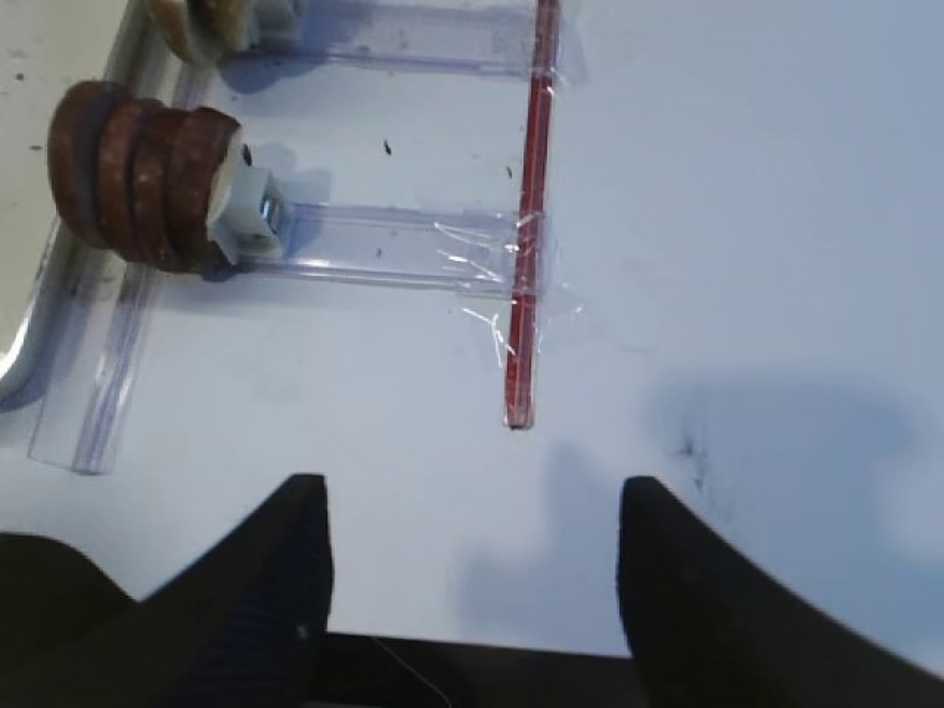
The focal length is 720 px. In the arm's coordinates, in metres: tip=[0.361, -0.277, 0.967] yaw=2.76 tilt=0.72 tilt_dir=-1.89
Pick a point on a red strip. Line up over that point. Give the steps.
Red strip: pixel (522, 339)
Going straight down, the gripper lands at: (493, 563)
Error right in the image ≈ 0.013 m
Error up in the image ≈ 0.088 m
Image right, in the arm's axes = (cos(yaw), sin(yaw)) = (cos(2.76), sin(2.76)) = (-0.928, 0.372)
Image up, in the arm's axes = (-sin(yaw), cos(yaw)) = (-0.372, -0.928)
Move = error right × image right + error up × image up = 0.013 × (-0.928, 0.372) + 0.088 × (-0.372, -0.928) = (-0.045, -0.077) m
Goal = tip + move = (0.361, -0.277) + (-0.045, -0.077) = (0.316, -0.354) m
Distance to move = √((-0.045)² + (-0.077)²) = 0.089 m
Already lined up (within 0.02 m)? 0.089 ≥ 0.02, so no
